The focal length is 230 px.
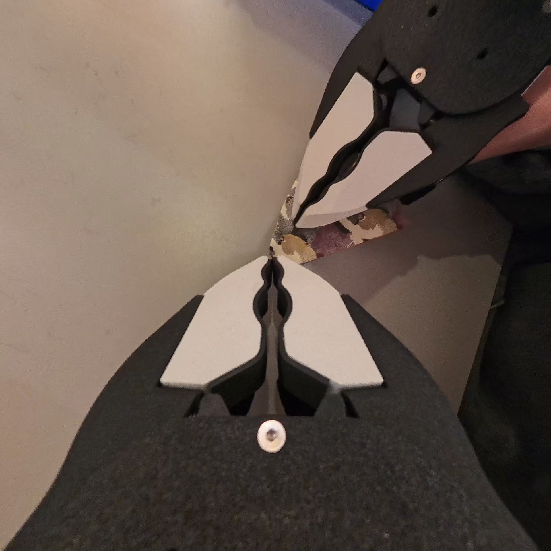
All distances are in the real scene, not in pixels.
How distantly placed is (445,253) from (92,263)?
279mm

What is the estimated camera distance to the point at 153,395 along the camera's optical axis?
6.0 cm

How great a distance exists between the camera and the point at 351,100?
0.132 m

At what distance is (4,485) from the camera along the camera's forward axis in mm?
121

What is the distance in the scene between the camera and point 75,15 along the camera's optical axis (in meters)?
0.193

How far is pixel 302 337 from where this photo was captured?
0.251ft

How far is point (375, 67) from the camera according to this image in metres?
0.123

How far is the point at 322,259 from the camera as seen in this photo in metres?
0.184

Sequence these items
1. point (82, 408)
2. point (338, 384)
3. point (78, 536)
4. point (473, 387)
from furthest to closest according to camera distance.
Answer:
point (473, 387), point (82, 408), point (338, 384), point (78, 536)

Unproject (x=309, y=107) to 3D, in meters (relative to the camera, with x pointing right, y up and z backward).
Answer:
(0.032, 0.158, -0.217)

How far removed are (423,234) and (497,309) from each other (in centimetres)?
9.4

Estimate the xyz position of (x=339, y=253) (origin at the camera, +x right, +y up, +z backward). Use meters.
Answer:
(0.052, 0.018, -0.188)

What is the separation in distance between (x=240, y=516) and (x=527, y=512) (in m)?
0.216

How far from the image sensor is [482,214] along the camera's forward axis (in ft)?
0.737

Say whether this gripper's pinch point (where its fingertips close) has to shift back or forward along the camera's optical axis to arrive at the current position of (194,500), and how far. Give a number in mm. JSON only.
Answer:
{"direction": "back", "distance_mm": 102}

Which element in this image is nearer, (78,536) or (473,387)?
(78,536)

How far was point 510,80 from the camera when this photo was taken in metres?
0.094

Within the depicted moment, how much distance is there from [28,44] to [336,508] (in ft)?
1.082

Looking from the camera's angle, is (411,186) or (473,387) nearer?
(411,186)

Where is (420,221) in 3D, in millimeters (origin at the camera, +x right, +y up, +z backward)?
(131, 49, -210)

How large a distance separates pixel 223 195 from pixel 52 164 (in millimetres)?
119

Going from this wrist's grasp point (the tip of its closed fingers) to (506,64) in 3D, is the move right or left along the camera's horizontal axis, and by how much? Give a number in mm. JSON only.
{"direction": "right", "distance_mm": 95}

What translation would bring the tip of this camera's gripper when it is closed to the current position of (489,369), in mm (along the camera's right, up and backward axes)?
(173, -85, -43)

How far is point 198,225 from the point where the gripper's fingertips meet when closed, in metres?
0.069

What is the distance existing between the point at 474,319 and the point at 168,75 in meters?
0.332

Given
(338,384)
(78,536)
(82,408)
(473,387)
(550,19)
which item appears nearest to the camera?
(78,536)

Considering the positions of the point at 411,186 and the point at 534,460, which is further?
the point at 534,460
